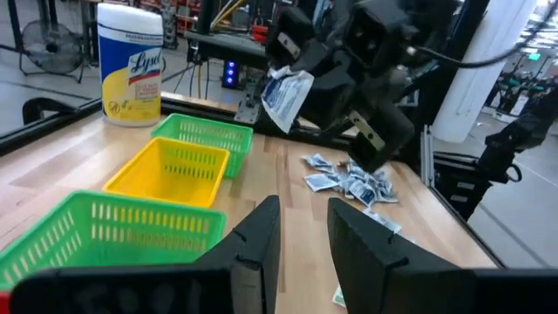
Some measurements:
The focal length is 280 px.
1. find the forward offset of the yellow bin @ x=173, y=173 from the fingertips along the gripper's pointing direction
30.2 cm
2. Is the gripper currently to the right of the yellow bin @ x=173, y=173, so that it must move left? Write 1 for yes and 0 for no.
1
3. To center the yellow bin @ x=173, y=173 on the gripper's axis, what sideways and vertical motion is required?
left by 17.7 cm, down by 11.2 cm
